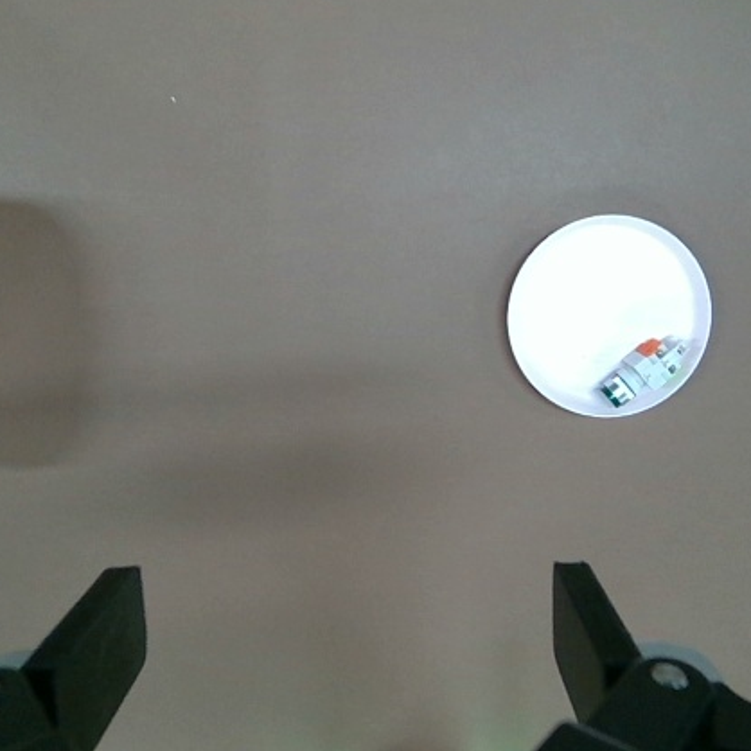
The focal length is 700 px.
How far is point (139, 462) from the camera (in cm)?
67.1
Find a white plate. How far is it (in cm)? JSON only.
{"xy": [611, 284], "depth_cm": 64.0}
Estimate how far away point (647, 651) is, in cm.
68.3
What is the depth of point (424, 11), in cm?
62.2
